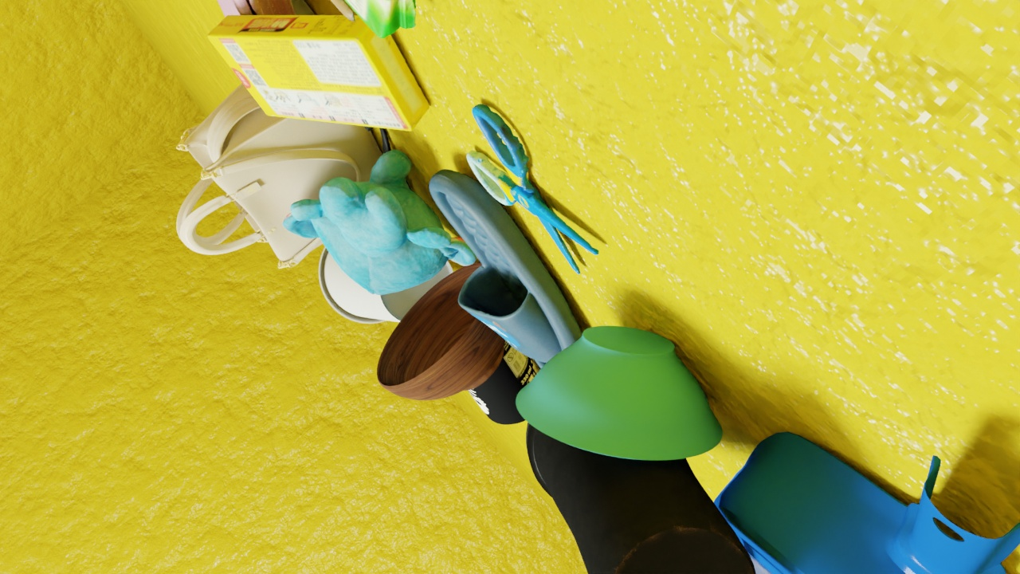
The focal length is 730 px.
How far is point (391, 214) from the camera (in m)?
0.587
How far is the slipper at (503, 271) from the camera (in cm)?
56.1
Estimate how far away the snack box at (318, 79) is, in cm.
50.2
